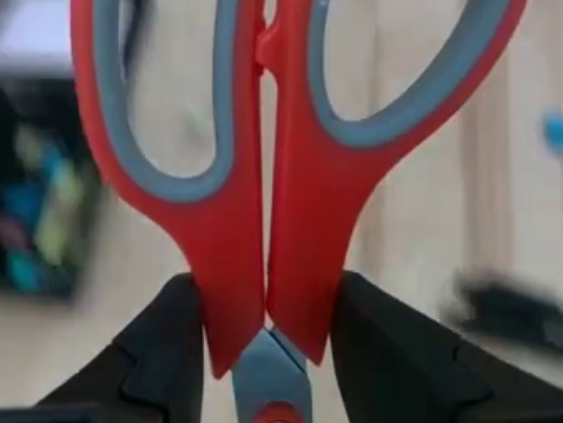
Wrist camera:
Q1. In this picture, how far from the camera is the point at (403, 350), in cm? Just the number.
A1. 7.5

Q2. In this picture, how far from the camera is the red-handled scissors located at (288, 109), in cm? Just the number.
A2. 8.6

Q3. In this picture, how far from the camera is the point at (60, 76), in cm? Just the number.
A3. 27.6

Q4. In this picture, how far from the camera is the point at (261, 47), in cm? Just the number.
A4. 8.3

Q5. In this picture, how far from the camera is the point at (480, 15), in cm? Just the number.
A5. 8.5

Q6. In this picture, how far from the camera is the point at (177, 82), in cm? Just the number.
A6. 30.6

